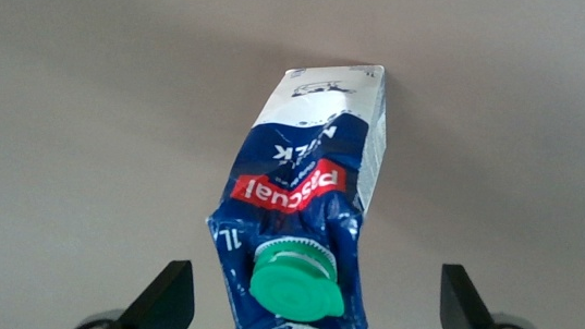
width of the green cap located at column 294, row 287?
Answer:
Around 0.032 metres, I'd say.
